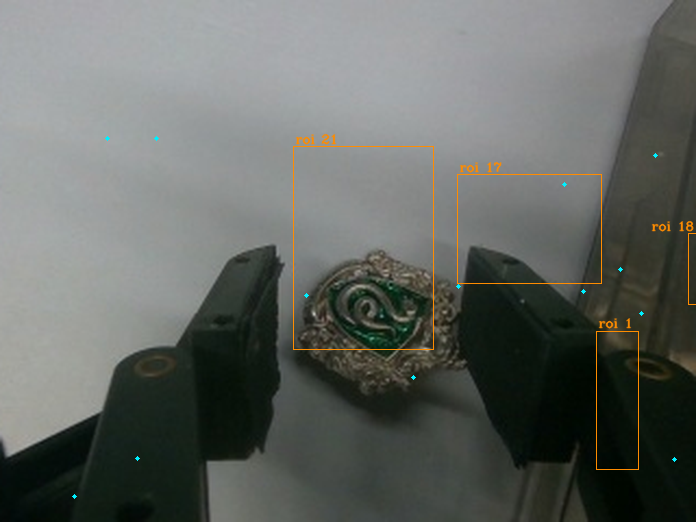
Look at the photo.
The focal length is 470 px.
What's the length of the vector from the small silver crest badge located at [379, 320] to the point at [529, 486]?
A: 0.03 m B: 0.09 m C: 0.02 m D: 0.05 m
D
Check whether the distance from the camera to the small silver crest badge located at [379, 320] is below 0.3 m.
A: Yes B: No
A
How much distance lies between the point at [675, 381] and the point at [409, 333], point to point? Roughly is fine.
0.06 m
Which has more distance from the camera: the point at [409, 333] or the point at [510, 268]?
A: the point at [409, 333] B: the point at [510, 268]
A
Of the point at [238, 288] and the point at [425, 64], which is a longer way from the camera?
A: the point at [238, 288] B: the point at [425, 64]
B
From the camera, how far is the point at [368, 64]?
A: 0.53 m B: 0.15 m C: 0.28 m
B
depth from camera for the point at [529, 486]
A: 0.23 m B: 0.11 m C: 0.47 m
B
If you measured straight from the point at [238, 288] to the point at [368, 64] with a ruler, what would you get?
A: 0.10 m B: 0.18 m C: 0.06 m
A
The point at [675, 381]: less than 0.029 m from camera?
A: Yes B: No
B
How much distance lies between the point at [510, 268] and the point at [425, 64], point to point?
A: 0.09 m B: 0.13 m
A
